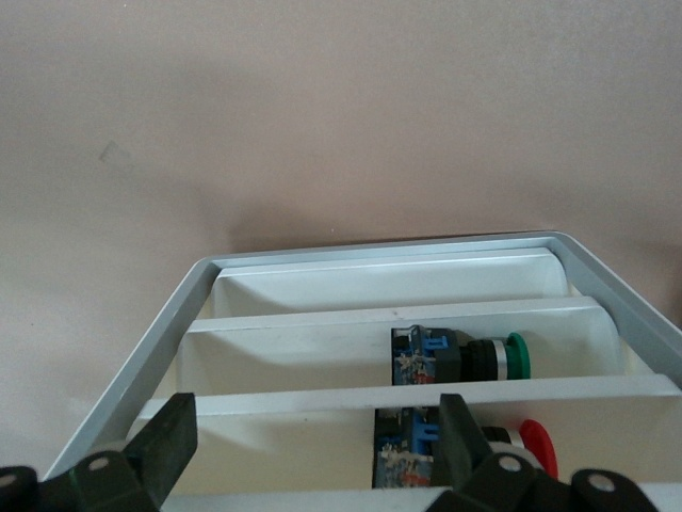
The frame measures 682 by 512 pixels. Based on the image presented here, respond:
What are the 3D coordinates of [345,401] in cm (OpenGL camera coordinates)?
(0.1, -6.5, -19.2)

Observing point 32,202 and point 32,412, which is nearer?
point 32,202

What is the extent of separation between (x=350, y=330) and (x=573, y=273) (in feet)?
0.507

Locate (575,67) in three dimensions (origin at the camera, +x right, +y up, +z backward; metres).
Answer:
(0.147, 0.122, -0.260)

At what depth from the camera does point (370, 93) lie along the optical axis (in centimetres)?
27.6

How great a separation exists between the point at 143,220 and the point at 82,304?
0.379 ft

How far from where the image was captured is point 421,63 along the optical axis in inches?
10.45

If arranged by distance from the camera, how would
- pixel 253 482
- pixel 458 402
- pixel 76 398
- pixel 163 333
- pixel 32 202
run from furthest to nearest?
pixel 76 398, pixel 32 202, pixel 163 333, pixel 253 482, pixel 458 402

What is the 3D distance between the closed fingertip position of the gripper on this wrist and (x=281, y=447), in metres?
0.054

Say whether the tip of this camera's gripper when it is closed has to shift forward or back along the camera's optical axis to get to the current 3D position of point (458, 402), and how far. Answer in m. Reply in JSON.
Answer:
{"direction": "back", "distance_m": 0.024}

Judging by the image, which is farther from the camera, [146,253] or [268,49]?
[146,253]

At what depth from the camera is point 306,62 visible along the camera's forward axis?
0.270 metres

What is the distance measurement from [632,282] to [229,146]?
33.0cm

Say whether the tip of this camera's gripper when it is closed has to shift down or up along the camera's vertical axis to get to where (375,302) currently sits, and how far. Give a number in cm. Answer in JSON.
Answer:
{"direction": "up", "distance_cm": 3.0}

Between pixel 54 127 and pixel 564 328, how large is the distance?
374 mm

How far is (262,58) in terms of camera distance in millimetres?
270

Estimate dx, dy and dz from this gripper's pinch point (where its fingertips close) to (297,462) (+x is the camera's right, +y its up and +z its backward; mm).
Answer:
(-13, -40, -44)

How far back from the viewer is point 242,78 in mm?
277

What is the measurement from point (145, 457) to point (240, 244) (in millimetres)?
234

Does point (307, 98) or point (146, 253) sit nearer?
point (307, 98)

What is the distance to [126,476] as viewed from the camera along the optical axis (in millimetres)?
99

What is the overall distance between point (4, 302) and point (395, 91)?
1.304 feet

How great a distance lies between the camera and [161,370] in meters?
0.225

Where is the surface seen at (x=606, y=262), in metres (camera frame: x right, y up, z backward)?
(0.205, -0.002, -0.320)

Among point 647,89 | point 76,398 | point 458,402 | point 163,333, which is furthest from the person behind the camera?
point 76,398

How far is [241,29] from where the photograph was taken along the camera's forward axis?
263 mm

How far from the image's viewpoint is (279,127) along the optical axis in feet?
0.953
